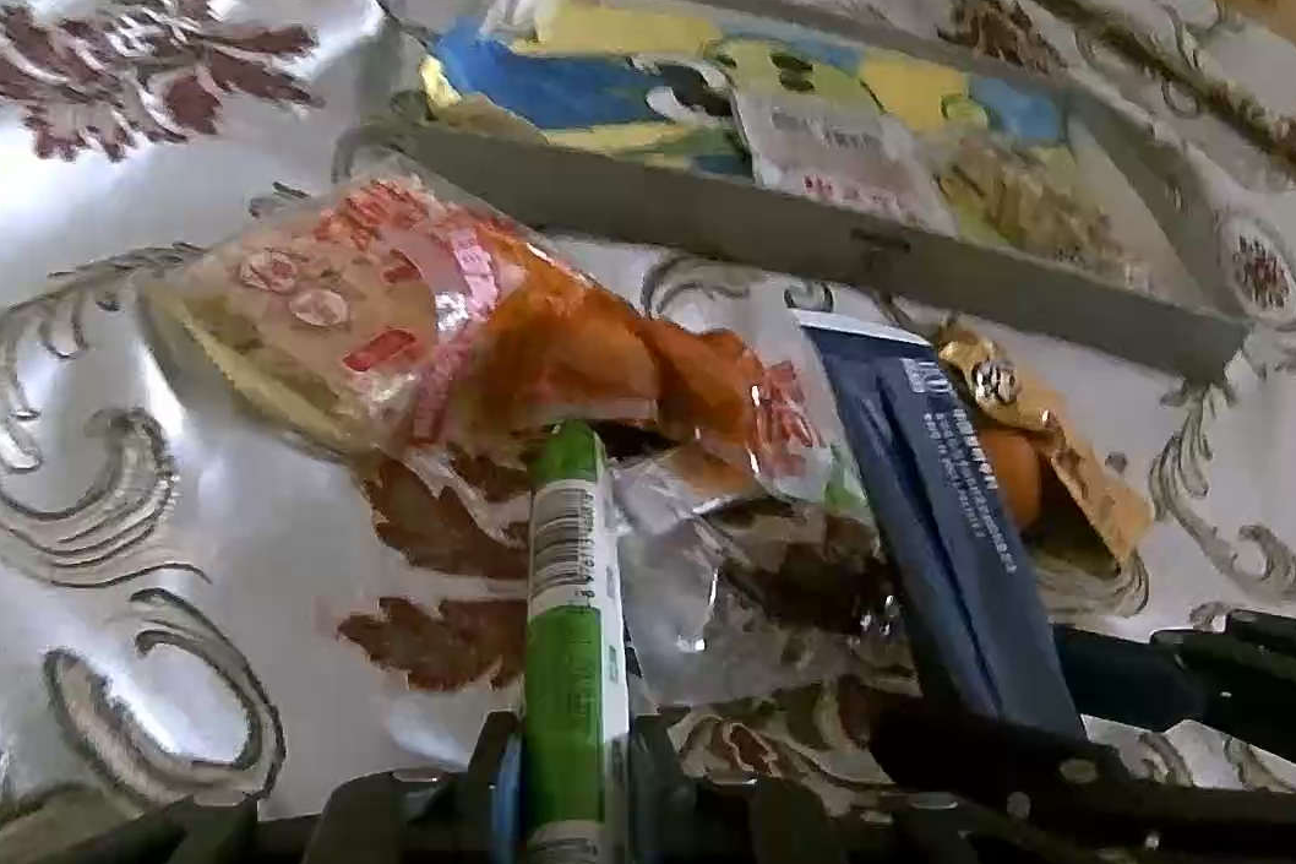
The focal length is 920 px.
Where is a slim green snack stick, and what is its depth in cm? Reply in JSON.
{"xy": [576, 661], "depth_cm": 15.3}
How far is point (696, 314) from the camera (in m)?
0.29
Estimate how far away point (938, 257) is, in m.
0.30
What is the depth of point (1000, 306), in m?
0.31
